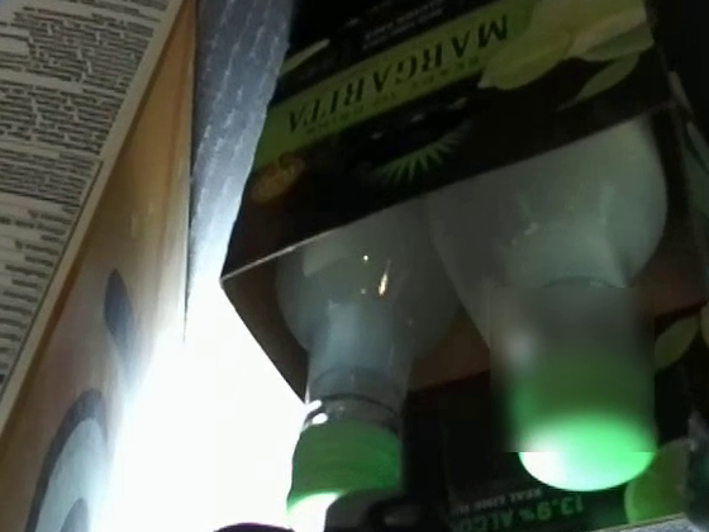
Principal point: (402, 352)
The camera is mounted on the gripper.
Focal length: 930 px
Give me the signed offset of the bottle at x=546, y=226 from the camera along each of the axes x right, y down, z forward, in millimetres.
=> 30, -27, 194
